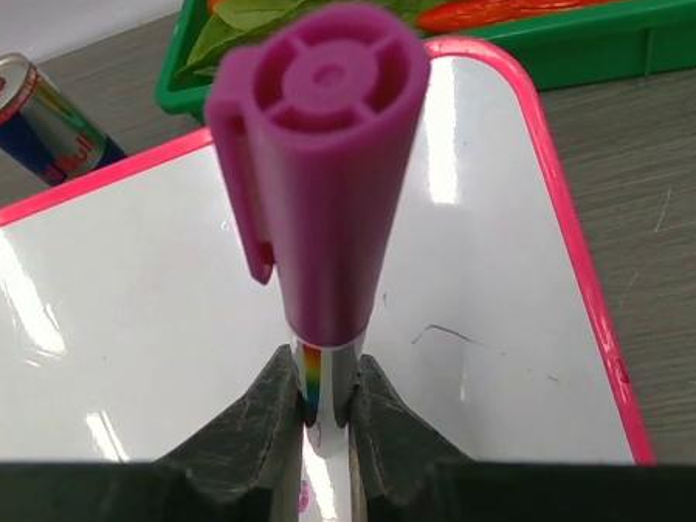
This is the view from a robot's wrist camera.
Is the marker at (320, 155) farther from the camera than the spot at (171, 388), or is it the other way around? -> spot at (171, 388)
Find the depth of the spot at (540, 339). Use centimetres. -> 18.3
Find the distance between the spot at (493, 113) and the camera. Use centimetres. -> 18.2
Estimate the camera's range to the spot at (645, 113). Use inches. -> 13.9
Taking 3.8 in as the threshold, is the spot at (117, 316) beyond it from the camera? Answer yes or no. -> Yes.
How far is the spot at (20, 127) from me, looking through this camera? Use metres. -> 0.353
